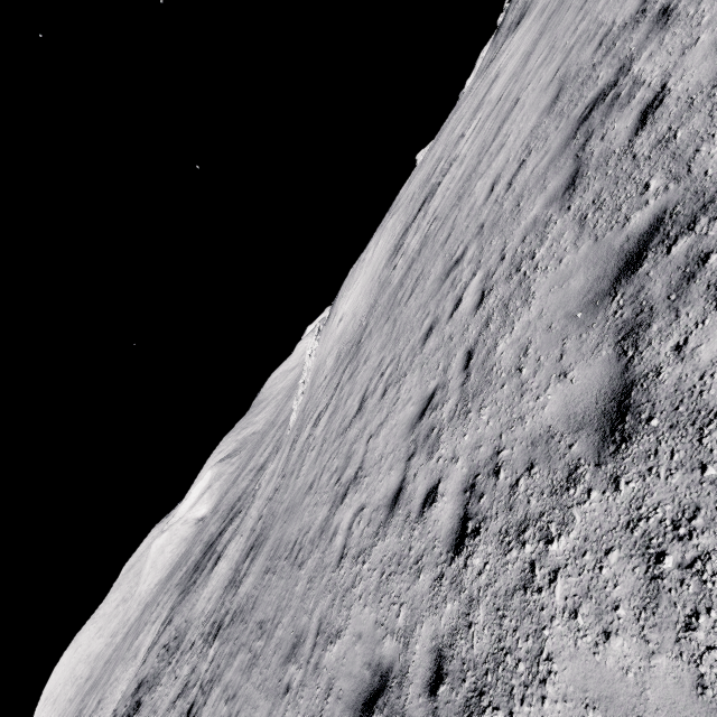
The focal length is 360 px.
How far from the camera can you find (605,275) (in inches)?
155

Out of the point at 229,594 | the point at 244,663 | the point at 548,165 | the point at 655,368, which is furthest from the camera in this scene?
the point at 229,594

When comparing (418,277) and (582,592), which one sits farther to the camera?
(418,277)

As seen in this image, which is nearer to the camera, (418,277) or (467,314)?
(467,314)

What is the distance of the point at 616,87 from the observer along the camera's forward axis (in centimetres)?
558

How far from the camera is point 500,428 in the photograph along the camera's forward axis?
446 centimetres

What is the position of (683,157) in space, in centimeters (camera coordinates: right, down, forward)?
(330, -204, 363)

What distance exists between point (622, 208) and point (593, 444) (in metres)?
2.87

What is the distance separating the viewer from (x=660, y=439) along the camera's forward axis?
2.62 metres

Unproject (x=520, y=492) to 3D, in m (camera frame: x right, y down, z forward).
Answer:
(1.66, 1.37, 3.68)

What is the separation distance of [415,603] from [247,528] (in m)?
29.2

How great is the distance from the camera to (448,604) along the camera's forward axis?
393 cm

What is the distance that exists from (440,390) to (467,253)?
3.91m

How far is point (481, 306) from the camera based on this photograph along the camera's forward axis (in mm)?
6570

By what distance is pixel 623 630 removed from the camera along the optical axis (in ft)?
7.61

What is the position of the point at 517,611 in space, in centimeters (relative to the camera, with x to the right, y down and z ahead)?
(137, 219, 310)

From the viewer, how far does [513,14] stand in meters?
30.3

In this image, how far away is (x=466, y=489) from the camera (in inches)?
179

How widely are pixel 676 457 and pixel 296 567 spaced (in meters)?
10.3

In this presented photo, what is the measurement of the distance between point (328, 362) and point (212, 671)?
16.4 meters

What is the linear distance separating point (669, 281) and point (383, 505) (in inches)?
212

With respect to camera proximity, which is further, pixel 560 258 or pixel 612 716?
pixel 560 258

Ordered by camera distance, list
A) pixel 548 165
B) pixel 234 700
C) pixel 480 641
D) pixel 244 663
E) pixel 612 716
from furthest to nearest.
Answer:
pixel 244 663
pixel 234 700
pixel 548 165
pixel 480 641
pixel 612 716
